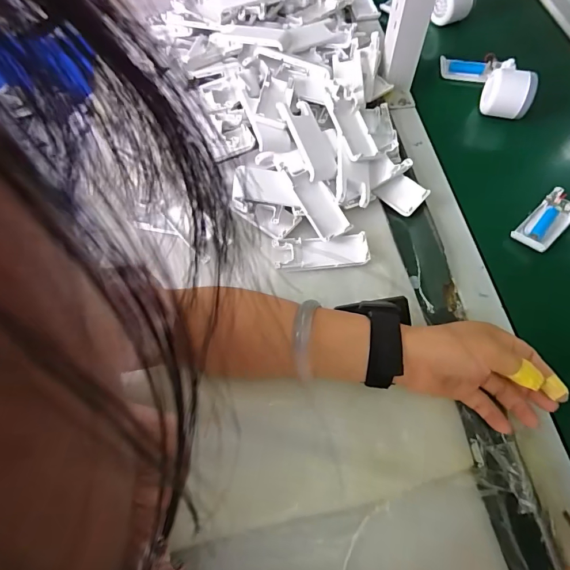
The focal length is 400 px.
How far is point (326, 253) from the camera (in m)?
0.45
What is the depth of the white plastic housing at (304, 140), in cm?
47.6
